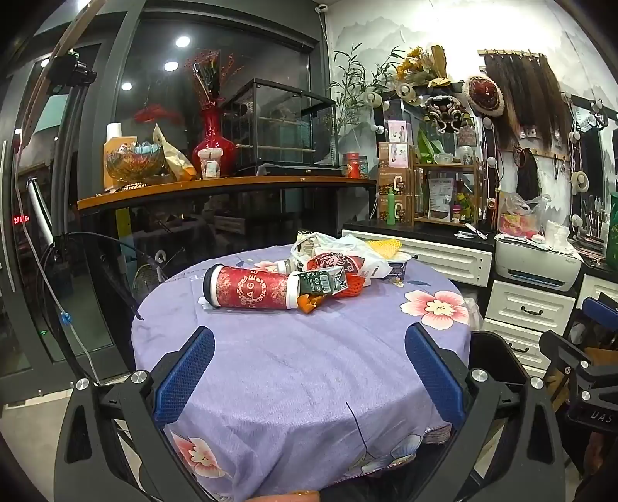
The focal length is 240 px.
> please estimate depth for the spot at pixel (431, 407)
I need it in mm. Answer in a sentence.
The camera sees the spot at pixel (431, 407) at a depth of 243mm.
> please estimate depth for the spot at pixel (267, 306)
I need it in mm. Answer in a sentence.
The camera sees the spot at pixel (267, 306) at a depth of 430mm.
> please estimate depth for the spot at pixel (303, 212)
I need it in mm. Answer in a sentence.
The camera sees the spot at pixel (303, 212) at a depth of 1963mm.
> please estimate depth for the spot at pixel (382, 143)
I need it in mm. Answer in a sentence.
The camera sees the spot at pixel (382, 143) at a depth of 1250mm.
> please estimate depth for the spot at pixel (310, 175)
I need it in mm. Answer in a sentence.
The camera sees the spot at pixel (310, 175) at a depth of 1191mm.
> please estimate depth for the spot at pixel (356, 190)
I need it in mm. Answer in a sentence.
The camera sees the spot at pixel (356, 190) at a depth of 1652mm.
